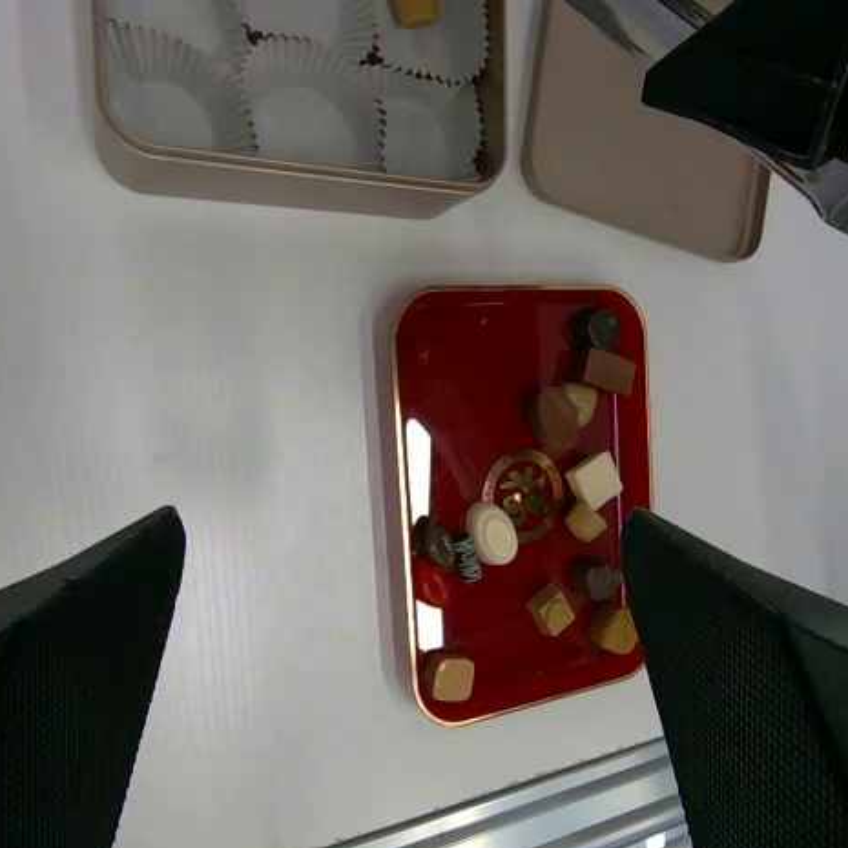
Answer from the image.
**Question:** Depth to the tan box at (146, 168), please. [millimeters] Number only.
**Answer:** 301

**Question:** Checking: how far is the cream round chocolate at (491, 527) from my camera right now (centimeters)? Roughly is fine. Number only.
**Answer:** 40

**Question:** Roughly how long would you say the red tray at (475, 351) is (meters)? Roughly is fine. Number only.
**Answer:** 0.24

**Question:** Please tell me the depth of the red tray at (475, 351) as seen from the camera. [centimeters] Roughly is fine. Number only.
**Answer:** 40

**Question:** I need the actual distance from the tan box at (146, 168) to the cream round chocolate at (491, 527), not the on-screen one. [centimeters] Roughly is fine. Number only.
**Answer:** 25

